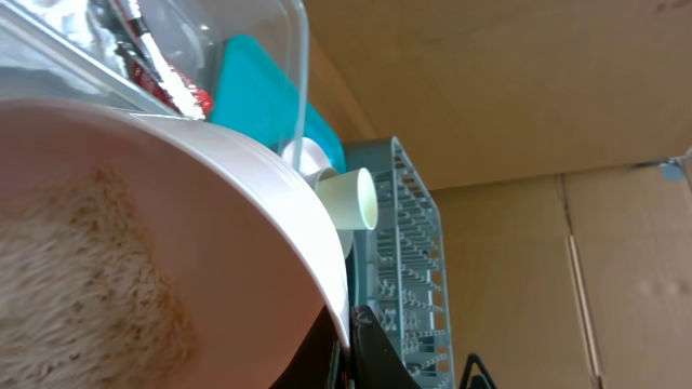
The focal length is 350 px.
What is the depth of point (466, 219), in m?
1.19
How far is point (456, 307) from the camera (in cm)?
111.9
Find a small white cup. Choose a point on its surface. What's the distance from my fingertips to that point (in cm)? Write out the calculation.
Where the fingertips would meet: pixel (343, 319), depth ≈ 9.5 cm
Small white cup: pixel (344, 190), depth ≈ 41.0 cm
Forward = object depth - fingertip depth = 41.0 - 9.5 = 31.5 cm
Right of the fingertips ≈ -0.2 cm
Down from the fingertips ≈ -3.9 cm
Total distance = √(forward² + right² + down²) = √(31.5² + (-0.2)² + (-3.9)²) = 31.7 cm
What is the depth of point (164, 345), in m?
0.13
